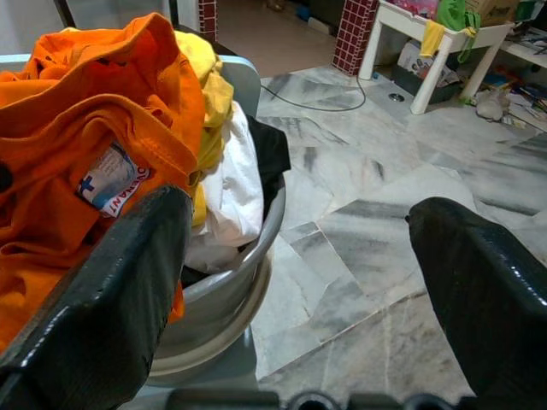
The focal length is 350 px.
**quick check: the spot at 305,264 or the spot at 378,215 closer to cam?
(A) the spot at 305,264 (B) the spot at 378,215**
(A) the spot at 305,264

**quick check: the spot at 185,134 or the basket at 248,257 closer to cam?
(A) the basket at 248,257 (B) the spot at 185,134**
(B) the spot at 185,134

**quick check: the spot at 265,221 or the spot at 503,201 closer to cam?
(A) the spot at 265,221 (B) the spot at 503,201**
(A) the spot at 265,221

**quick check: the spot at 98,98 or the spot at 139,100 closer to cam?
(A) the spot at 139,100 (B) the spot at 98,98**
(B) the spot at 98,98

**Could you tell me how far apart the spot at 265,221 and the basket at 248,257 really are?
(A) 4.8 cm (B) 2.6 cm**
(A) 4.8 cm

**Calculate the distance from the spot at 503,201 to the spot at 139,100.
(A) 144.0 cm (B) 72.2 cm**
(A) 144.0 cm

